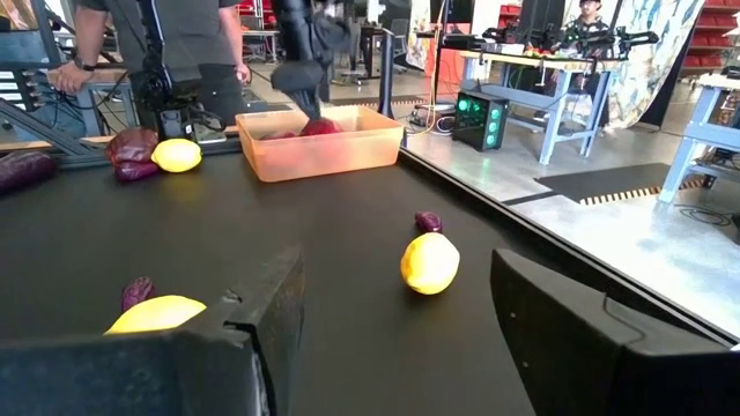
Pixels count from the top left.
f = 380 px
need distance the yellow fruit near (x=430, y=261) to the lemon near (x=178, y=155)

approximately 46.1 centimeters

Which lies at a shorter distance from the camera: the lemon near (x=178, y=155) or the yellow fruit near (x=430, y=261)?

the yellow fruit

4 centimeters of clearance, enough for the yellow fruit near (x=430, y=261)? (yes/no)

no

